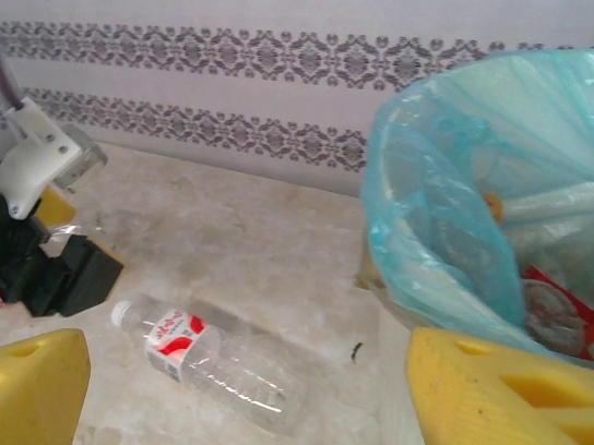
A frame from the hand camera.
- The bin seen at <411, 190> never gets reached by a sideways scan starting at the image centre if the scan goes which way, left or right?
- Left.
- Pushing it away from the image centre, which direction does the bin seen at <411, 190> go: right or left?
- Right.
